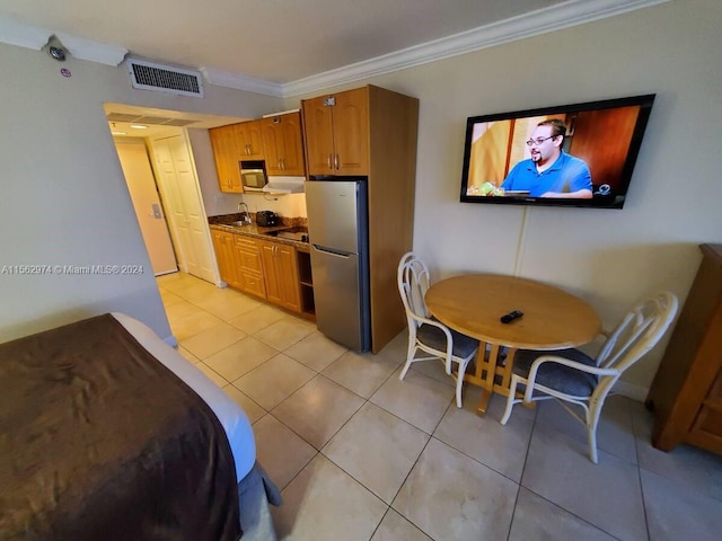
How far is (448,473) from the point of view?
153 centimetres

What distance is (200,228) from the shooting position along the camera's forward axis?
3.94 m

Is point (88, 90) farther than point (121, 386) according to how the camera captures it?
Yes

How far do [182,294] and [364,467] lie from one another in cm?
353

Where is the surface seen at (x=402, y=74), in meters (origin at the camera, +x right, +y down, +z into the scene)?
(0.35, -1.68, 2.38)

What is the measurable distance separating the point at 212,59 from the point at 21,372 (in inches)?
103

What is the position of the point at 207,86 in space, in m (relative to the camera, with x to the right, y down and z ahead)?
(-1.52, -1.82, 2.73)

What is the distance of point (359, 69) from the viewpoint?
2.56 metres

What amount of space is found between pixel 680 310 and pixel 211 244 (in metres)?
4.66

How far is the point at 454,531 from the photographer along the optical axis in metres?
1.29

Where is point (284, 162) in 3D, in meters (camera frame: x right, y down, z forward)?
(-0.82, -1.16, 2.98)

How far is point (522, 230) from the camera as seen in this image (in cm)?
212

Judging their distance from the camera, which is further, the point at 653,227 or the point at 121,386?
the point at 653,227

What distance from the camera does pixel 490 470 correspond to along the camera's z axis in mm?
1542

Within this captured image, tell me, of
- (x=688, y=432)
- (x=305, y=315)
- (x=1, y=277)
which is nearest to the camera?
(x=688, y=432)

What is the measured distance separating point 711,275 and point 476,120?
159cm

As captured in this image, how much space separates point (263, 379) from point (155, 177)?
3959 mm

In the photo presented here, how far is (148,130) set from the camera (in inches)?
139

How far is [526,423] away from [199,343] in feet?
9.52

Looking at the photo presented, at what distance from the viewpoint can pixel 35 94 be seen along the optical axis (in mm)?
1834

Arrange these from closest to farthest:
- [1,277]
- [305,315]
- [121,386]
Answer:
[121,386]
[1,277]
[305,315]

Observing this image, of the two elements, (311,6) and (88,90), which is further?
(88,90)

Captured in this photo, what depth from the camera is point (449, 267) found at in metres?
2.56
